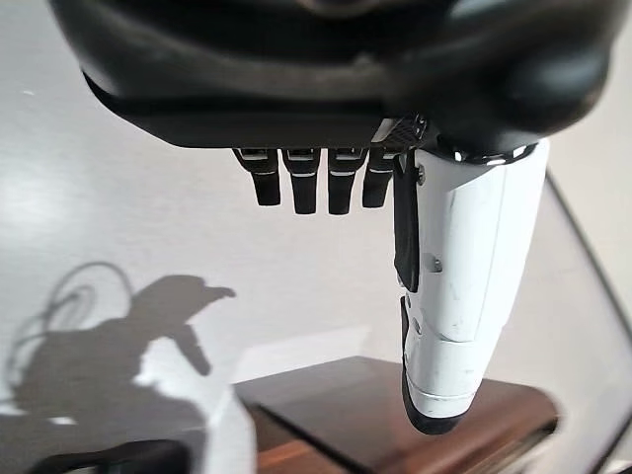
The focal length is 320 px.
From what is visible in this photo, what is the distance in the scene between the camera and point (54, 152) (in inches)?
20.64

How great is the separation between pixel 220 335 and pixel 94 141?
40.7 centimetres

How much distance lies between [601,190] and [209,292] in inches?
63.54

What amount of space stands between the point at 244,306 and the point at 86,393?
24.7 cm

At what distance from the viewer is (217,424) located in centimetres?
49.0

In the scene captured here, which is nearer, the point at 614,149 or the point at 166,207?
the point at 166,207

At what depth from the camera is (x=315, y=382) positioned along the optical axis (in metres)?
0.592

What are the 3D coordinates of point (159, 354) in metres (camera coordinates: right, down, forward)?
(-0.249, 0.184, 0.487)

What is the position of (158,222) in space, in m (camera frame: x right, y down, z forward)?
(-0.293, -0.018, 0.568)

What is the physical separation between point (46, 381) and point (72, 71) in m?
0.542

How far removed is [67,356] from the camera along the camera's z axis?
1.414ft

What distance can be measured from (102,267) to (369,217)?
0.608 m

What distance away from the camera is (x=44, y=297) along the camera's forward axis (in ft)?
1.456

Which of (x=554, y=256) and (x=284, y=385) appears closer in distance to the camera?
(x=284, y=385)

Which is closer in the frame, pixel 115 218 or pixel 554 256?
pixel 115 218

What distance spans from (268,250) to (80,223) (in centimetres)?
31.5

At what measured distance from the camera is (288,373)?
57.6cm

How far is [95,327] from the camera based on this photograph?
46.0 cm

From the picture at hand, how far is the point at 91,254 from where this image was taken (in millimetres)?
493

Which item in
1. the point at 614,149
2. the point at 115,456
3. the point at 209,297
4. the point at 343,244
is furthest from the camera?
the point at 614,149

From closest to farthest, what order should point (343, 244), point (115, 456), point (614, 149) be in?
1. point (115, 456)
2. point (343, 244)
3. point (614, 149)

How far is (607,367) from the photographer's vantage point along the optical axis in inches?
48.22

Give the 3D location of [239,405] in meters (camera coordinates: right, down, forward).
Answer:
(-0.135, 0.277, 0.514)
